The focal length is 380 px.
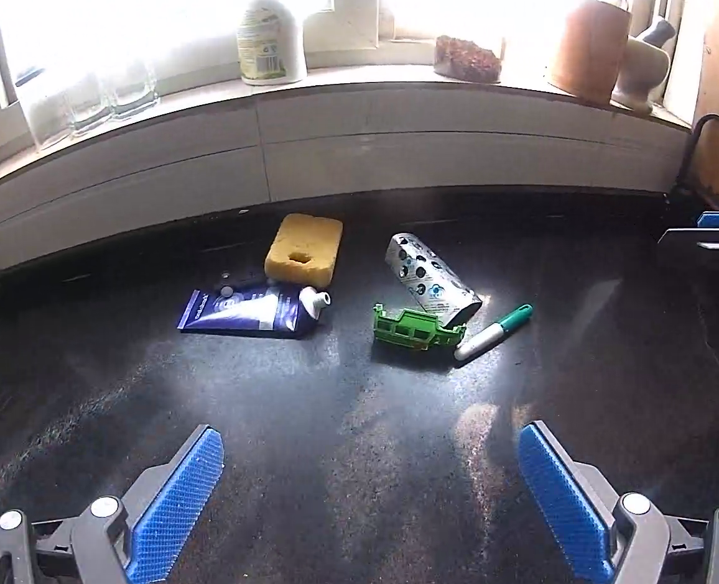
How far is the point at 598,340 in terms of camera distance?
1.090 feet

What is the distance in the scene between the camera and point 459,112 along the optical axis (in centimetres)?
38.4

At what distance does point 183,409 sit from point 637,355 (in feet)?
1.45

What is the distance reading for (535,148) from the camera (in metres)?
0.43

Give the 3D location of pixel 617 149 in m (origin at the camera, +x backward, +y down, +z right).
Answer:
(-0.431, -0.214, 0.367)

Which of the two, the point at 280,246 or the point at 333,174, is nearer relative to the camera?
the point at 280,246

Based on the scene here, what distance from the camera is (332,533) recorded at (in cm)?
22.0

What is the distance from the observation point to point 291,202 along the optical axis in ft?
1.41

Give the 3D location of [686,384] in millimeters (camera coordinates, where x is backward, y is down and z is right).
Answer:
(-285, 90, 348)

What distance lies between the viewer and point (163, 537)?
68mm

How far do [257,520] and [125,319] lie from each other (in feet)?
0.87

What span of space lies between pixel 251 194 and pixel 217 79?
15.6 cm

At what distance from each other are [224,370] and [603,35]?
1.827 ft

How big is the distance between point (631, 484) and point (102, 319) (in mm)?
548

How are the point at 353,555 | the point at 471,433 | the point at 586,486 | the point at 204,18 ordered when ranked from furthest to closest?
the point at 204,18 → the point at 471,433 → the point at 353,555 → the point at 586,486

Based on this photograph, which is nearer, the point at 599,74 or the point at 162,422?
the point at 162,422

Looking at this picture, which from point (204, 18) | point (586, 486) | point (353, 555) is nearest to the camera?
point (586, 486)

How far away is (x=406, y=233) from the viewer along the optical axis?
406 mm

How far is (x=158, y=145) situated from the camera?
34.9 cm

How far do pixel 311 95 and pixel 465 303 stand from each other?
10.07 inches

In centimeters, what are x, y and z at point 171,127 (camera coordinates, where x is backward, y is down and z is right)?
(-33.9, -17.5, -19.5)

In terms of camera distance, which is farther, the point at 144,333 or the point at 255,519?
the point at 144,333

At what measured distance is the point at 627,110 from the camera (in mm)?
387
